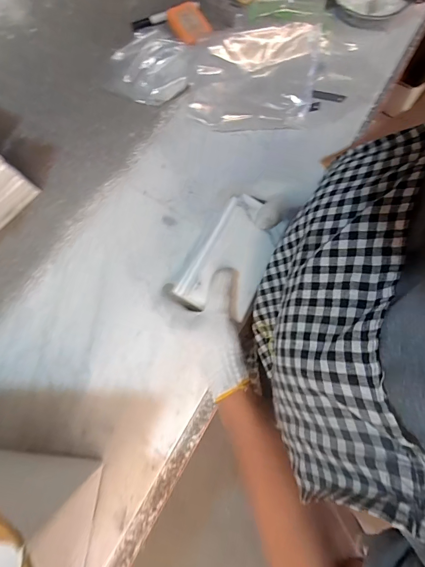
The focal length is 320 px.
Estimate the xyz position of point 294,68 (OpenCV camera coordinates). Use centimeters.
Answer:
(15.2, -39.9, 51.9)

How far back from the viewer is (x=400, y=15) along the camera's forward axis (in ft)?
1.72

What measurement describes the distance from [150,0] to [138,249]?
0.56 m

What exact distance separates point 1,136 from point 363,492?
71.1cm

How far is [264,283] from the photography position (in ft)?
1.12

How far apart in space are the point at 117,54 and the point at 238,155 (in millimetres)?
324

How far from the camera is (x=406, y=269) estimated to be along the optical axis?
0.635ft

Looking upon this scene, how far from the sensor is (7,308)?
1.792 feet

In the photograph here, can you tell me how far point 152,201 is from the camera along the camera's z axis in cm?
53.9

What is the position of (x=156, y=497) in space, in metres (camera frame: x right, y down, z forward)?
(-0.071, 0.272, 0.503)

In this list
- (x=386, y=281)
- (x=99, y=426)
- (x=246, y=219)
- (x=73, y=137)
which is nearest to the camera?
(x=386, y=281)

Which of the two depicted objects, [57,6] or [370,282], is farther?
[57,6]

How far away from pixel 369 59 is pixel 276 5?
21.0 centimetres

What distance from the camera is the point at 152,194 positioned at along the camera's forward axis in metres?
0.54

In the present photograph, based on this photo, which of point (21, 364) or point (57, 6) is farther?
point (57, 6)

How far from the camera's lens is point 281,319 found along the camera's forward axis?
268 millimetres

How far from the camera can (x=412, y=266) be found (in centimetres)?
19.2

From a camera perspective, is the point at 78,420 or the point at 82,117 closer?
the point at 78,420

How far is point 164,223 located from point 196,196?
0.07 meters

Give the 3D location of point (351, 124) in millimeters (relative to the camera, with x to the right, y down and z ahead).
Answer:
(259, -296, 537)

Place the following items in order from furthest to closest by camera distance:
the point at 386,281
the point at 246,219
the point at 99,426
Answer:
the point at 99,426 → the point at 246,219 → the point at 386,281

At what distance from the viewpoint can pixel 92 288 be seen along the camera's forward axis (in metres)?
0.53

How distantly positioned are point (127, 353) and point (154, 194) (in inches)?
9.97
